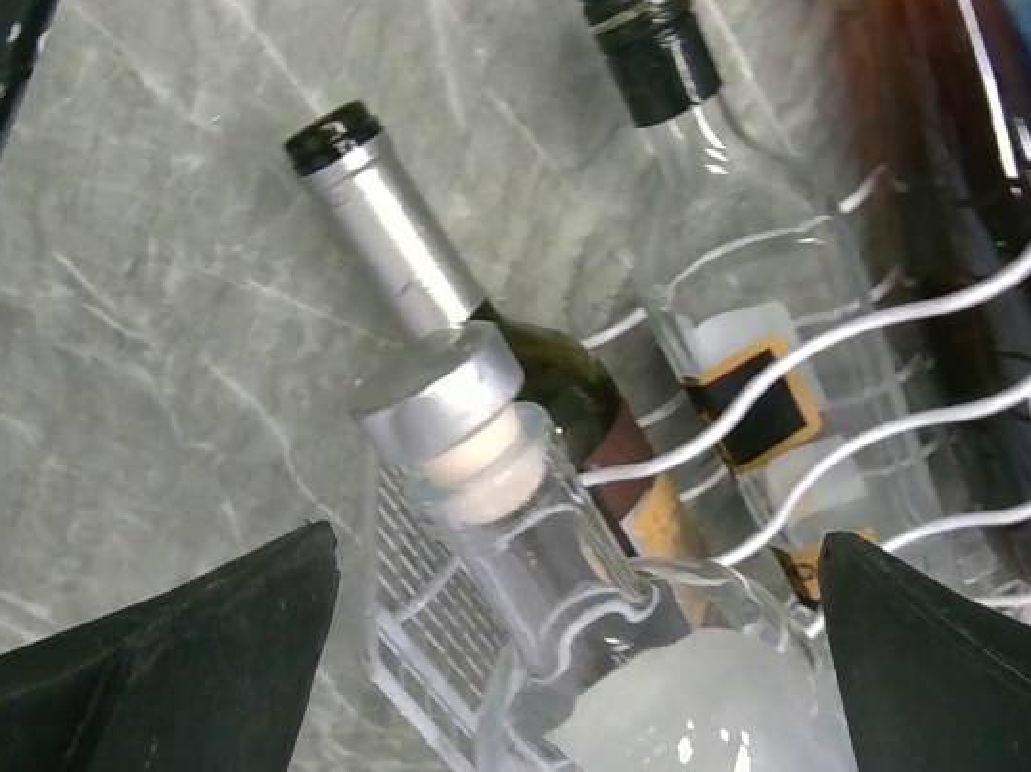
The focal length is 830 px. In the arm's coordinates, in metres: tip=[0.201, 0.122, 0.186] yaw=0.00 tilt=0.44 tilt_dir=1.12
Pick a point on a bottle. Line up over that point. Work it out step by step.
Bottle: pixel (664, 757)
Where the gripper would land: (551, 480)
Offset right in the picture ≈ 0.020 m
Offset up in the picture ≈ -0.064 m
Picture right, in the arm's axes = (cos(yaw), sin(yaw)) = (cos(0.00), sin(0.00)) = (1.000, 0.000)
Picture up, in the arm's axes = (-sin(yaw), cos(yaw)) = (0.000, 1.000)
Move = offset right × picture right + offset up × picture up = 0.020 × (1.000, 0.000) + (-0.064) × (0.000, 1.000) = (0.020, -0.064) m
Goal = tip + move = (0.201, 0.122) + (0.020, -0.064) = (0.221, 0.058) m
Length of the move = √(0.020² + (-0.064)²) = 0.067 m
Lined up to begin with (within 0.02 m)? 0.067 ≥ 0.02, so no
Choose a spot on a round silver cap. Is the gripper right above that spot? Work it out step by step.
Round silver cap: pixel (443, 384)
Where the gripper would land: (551, 480)
Offset right in the picture ≈ -0.020 m
Offset up in the picture ≈ 0.026 m
Picture right, in the arm's axes = (cos(yaw), sin(yaw)) = (cos(0.00), sin(0.00)) = (1.000, 0.000)
Picture up, in the arm's axes = (-sin(yaw), cos(yaw)) = (0.000, 1.000)
Move = offset right × picture right + offset up × picture up = -0.020 × (1.000, 0.000) + 0.026 × (0.000, 1.000) = (-0.020, 0.026) m
Goal = tip + move = (0.201, 0.122) + (-0.020, 0.026) = (0.181, 0.148) m
Length of the move = √((-0.020)² + 0.026²) = 0.033 m
Lined up (within 0.02 m)? 0.033 ≥ 0.02, so no
